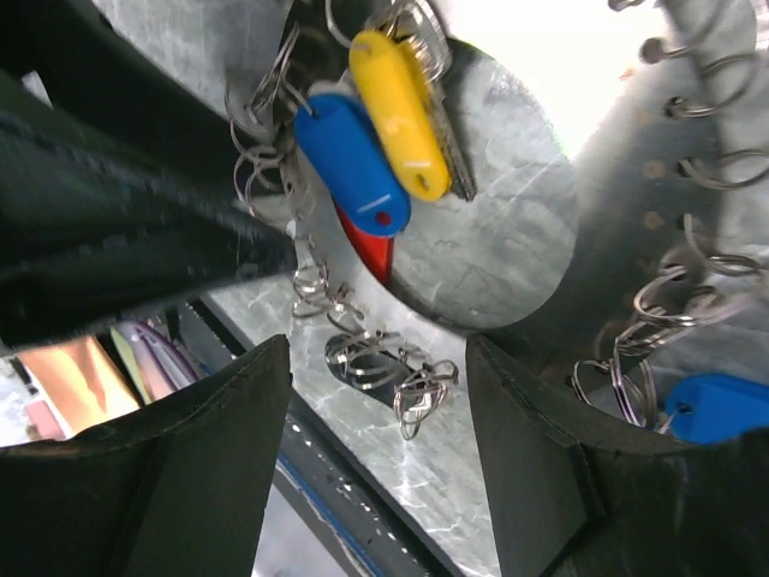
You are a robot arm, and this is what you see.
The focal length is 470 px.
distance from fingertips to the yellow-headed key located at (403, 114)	2.7 inches
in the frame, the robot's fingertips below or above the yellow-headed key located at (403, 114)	below
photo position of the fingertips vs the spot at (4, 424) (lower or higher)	higher
